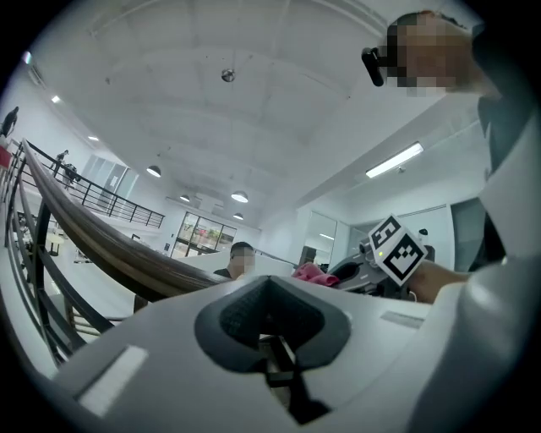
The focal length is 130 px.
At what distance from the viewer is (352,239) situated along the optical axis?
110.89 inches

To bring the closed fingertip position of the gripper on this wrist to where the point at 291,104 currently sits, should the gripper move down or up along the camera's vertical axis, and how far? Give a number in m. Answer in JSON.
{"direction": "up", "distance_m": 2.016}

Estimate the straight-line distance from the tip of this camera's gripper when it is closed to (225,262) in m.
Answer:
1.42

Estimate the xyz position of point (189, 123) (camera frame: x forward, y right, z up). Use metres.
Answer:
(2.476, -1.970, 2.334)

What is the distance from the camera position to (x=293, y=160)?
9.942ft

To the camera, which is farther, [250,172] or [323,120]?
[250,172]

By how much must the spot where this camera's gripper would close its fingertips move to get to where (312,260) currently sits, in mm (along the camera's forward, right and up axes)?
(1379, 542, -501)

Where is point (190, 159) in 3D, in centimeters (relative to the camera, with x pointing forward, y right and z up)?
(378.6, -267.4, 194.5)

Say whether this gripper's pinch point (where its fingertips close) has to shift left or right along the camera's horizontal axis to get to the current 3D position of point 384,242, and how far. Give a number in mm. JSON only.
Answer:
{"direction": "right", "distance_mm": 166}

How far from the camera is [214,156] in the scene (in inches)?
136.09

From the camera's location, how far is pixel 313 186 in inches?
68.05

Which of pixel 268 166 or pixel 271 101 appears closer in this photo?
pixel 271 101

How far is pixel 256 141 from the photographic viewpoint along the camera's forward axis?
2781mm

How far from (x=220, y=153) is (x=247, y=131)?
120.4cm

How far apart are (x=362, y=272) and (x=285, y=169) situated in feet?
11.61

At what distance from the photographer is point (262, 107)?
198.2 cm

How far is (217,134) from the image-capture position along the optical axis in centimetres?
276.5

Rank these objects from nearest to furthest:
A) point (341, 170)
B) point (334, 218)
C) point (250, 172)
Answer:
1. point (341, 170)
2. point (334, 218)
3. point (250, 172)

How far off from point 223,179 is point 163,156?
2496 millimetres

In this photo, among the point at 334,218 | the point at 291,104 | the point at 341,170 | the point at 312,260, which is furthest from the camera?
the point at 334,218

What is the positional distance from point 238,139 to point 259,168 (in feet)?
3.35

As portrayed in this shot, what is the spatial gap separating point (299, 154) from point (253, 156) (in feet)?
4.04

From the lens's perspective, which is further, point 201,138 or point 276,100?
point 201,138

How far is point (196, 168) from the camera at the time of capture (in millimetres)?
4203

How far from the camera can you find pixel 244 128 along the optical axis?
2512 millimetres

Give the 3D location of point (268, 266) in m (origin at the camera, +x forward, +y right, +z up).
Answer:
(1.452, 0.003, -0.611)

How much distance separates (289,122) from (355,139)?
5.276ft
